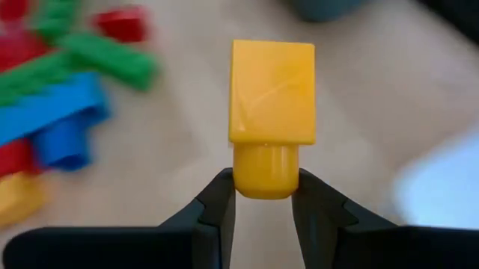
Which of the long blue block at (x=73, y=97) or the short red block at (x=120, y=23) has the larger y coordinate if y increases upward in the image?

The short red block.

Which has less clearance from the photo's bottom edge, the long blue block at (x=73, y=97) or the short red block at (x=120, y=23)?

The long blue block.

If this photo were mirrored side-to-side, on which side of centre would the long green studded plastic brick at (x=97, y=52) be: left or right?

Right.

